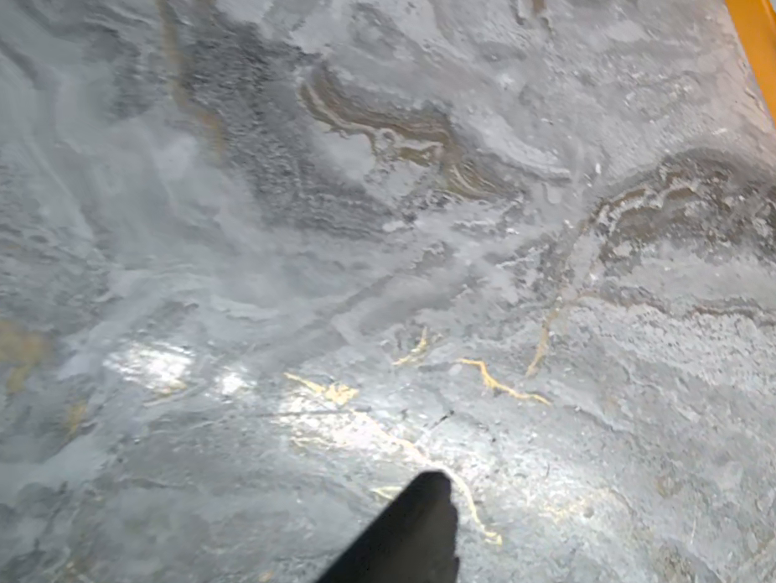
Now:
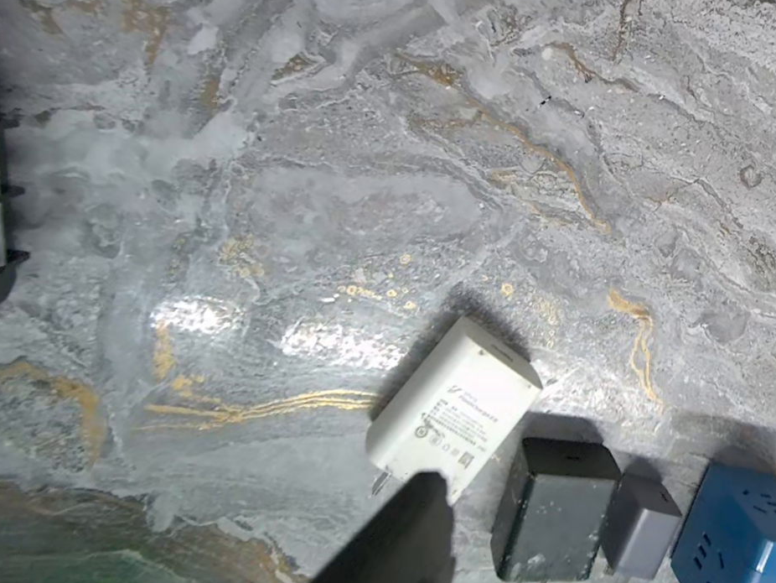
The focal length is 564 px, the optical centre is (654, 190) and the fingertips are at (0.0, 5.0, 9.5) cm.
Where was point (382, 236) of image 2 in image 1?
[242, 554]
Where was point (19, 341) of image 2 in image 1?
out of view
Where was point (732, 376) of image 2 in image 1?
out of view
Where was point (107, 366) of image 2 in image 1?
out of view
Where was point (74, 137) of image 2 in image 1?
out of view
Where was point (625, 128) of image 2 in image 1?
[533, 440]
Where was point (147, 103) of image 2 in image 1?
[1, 428]
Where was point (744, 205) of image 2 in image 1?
[658, 514]
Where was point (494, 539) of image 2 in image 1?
out of view
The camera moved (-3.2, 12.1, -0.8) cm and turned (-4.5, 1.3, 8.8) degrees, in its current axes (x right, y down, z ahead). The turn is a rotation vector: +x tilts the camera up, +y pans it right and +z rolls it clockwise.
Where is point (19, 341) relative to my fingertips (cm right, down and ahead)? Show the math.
In image 1: out of view, so can't triangulate
Depth ≈ 19.5 cm
Right of the camera ≈ -22.0 cm
Down from the camera ≈ 5.0 cm
From the fingertips = (right, down, depth) − fingertips = (-22.0, 5.0, 19.5) − (0.0, 5.0, 9.5) = (-22.0, 0.0, 10.0) cm
Between the fingers? no
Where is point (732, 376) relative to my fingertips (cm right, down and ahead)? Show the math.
In image 1: out of view, so can't triangulate
Depth ≈ 32.1 cm
Right of the camera ≈ 4.4 cm
Down from the camera ≈ 9.9 cm
From the fingertips = (right, down, depth) − fingertips = (4.4, 9.9, 32.1) − (0.0, 5.0, 9.5) = (4.4, 4.9, 22.6) cm
Between the fingers? no
